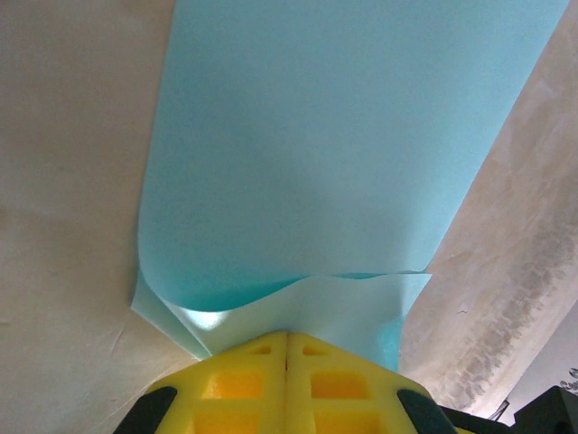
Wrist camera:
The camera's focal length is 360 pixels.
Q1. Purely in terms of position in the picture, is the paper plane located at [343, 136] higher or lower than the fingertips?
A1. higher

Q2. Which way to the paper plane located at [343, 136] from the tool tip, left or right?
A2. right

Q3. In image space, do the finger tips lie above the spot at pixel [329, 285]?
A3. no

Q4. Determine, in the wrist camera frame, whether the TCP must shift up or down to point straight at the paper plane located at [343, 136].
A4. up

